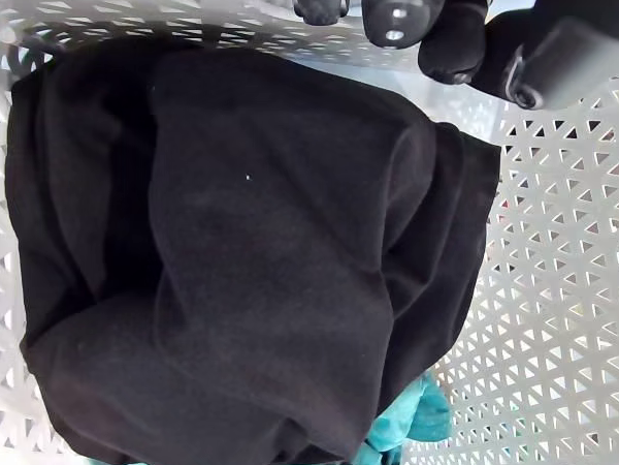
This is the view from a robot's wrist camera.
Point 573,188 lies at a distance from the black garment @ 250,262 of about 15 centimetres.
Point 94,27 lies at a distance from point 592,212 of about 20 centimetres.
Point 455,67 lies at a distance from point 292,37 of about 6 centimetres.
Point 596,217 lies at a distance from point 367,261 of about 12 centimetres.
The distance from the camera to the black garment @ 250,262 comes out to 8 centimetres.
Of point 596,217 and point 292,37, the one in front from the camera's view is point 292,37.
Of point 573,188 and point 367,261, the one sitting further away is point 573,188.
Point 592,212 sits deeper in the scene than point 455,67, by 6 centimetres.
